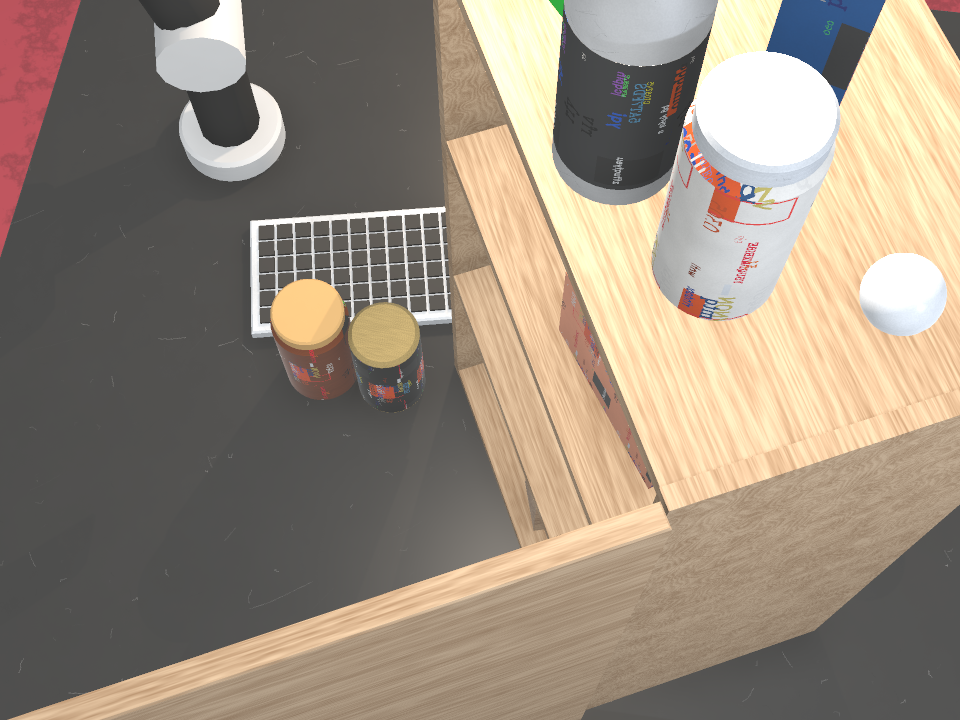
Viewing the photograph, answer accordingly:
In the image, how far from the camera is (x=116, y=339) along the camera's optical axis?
131.6cm

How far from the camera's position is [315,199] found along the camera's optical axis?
4.525ft

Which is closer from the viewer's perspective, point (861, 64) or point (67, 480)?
point (861, 64)

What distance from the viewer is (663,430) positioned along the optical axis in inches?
23.64

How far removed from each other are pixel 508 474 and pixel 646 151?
26.61 inches

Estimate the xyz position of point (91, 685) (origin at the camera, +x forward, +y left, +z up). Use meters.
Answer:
(1.181, 0.353, -0.296)

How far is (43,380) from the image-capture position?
1299mm

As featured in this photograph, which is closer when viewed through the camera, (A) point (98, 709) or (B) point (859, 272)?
(A) point (98, 709)

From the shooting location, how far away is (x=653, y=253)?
2.034 feet

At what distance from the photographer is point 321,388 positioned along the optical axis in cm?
125.5

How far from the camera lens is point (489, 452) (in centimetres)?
125.4

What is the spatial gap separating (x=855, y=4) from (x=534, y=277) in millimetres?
383

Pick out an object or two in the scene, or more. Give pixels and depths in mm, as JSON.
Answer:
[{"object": "ball", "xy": [903, 294], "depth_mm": 587}]

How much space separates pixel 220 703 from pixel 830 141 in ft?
1.193

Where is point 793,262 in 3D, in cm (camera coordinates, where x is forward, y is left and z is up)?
(63.4, -15.3, 4.8)

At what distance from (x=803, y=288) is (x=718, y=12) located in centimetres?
16.7

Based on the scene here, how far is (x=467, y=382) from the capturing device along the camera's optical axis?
4.209 ft

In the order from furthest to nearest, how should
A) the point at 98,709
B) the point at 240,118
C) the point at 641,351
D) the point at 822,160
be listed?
the point at 240,118 > the point at 641,351 > the point at 98,709 > the point at 822,160
